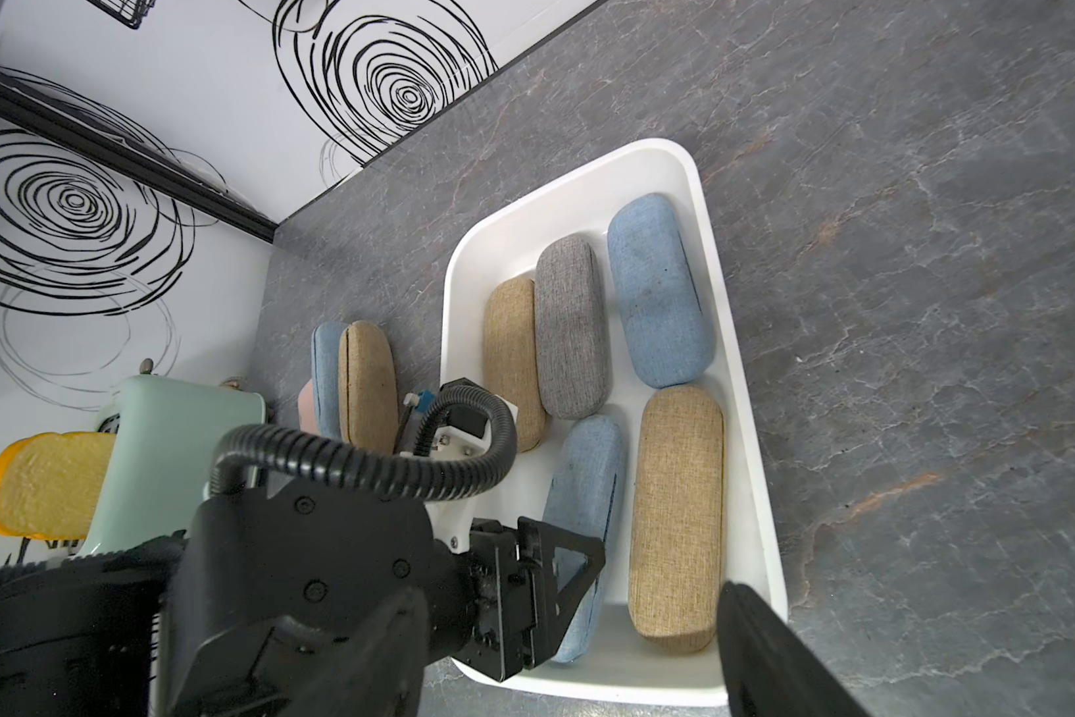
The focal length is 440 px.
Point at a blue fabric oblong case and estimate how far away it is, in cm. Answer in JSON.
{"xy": [669, 334], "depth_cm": 33.2}
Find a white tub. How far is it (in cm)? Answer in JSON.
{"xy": [625, 671], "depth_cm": 26.9}
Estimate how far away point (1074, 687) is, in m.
0.215
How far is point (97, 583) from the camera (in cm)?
15.9
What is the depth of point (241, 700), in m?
0.138
